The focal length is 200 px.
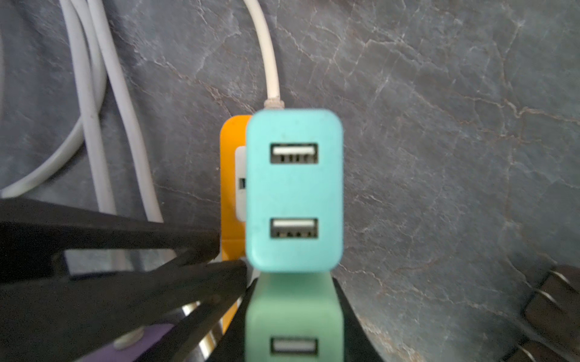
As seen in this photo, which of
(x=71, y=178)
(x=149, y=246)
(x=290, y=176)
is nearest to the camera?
(x=290, y=176)

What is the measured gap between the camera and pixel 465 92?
130 mm

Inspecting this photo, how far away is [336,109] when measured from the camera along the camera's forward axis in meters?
0.129

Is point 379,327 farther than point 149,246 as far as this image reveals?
Yes

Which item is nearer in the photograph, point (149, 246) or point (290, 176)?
point (290, 176)

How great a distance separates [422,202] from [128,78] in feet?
0.657

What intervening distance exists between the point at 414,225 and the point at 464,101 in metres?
0.081

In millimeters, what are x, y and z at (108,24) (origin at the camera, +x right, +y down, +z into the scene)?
(-116, -88, 128)

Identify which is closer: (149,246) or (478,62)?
(149,246)

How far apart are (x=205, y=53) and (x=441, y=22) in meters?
0.152

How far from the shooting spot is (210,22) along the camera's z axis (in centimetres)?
12.9

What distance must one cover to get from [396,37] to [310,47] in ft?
0.181

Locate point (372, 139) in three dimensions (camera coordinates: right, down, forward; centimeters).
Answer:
(5.1, -2.1, 12.9)

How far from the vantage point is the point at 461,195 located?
130 millimetres

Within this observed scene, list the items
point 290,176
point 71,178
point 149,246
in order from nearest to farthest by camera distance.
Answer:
point 290,176 < point 149,246 < point 71,178

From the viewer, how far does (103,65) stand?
124 mm

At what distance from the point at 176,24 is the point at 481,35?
0.195m

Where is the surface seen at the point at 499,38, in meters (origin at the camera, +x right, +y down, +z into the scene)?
(0.133, -0.082, 0.131)

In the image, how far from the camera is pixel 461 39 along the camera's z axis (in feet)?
0.428

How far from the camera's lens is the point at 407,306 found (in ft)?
0.425

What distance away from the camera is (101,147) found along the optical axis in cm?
11.7

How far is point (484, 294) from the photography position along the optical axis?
130 millimetres

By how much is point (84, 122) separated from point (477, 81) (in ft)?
0.782
